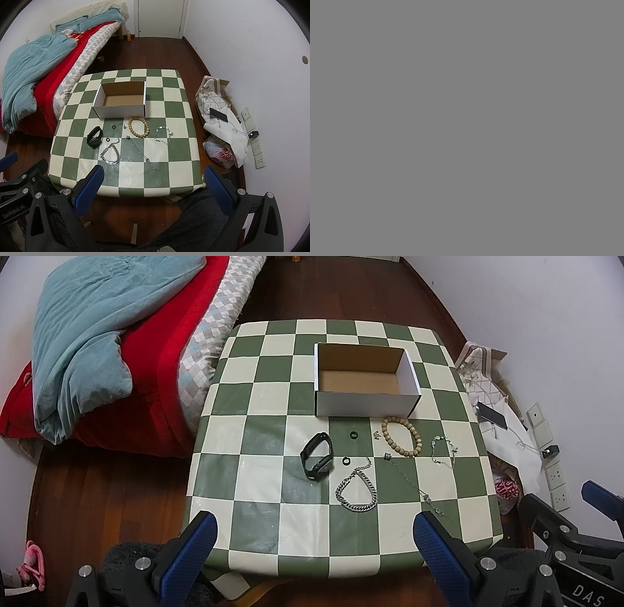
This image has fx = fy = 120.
Q: Which is further into the scene, pixel 124,38 or pixel 121,87?
A. pixel 124,38
B. pixel 121,87
A: A. pixel 124,38
Q: Which is further into the scene, the open white cardboard box seen at 120,111 or pixel 150,92?
A. pixel 150,92
B. the open white cardboard box seen at 120,111
A: A. pixel 150,92
Q: Which is further into the scene, pixel 176,191 or pixel 173,61?
A. pixel 176,191
B. pixel 173,61
A: B. pixel 173,61
Q: Which is further into the scene, pixel 170,130 or pixel 162,183?
A. pixel 162,183
B. pixel 170,130
A: B. pixel 170,130
